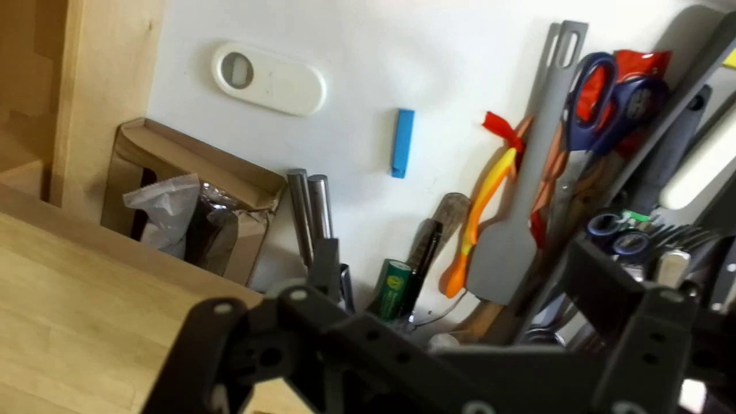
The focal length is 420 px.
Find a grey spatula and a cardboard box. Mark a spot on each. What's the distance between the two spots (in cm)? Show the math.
Grey spatula: at (504, 252), depth ≈ 39.8 cm
Cardboard box: at (154, 147), depth ≈ 38.2 cm
Offset in the image plane ≈ 33.6 cm
Depth offset = 39.8 - 38.2 = 1.6 cm
Straight-line distance = √(offset in the image plane² + depth offset²) = √(33.6² + 1.6²) = 33.6 cm
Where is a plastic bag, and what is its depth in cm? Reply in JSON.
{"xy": [164, 199], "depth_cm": 35.3}
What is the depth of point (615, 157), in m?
0.360
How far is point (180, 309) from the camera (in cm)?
24.9
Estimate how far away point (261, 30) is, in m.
0.362
